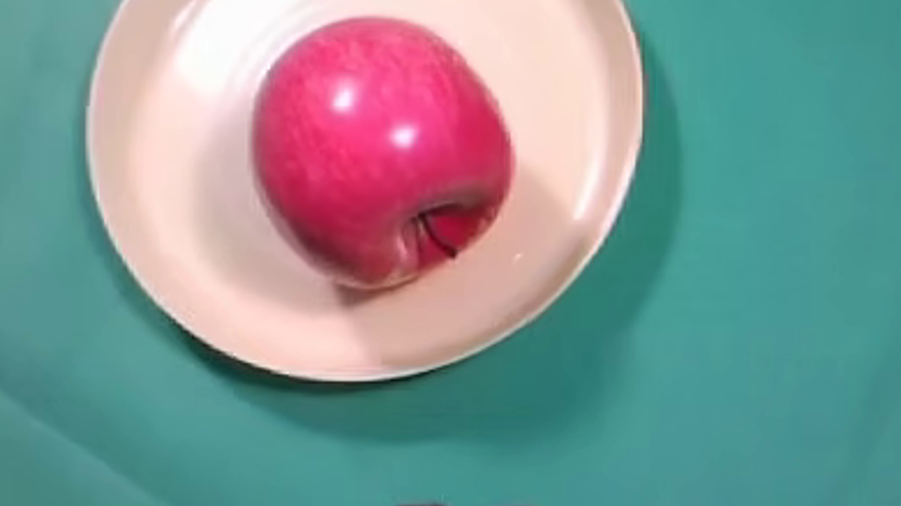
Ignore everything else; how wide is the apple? Best guess: 6.8 centimetres.
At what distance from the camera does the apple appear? 30.2 centimetres from the camera.
